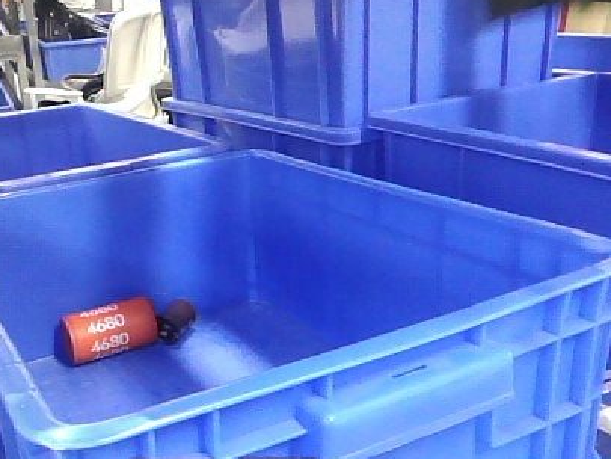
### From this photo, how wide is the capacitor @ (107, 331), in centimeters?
4.6cm.

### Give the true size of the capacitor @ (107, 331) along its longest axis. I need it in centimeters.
12.8cm.

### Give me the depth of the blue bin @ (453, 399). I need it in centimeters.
33.4cm.

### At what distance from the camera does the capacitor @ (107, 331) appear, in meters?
0.654m.

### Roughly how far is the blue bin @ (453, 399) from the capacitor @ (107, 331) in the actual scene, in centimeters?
37.5cm.

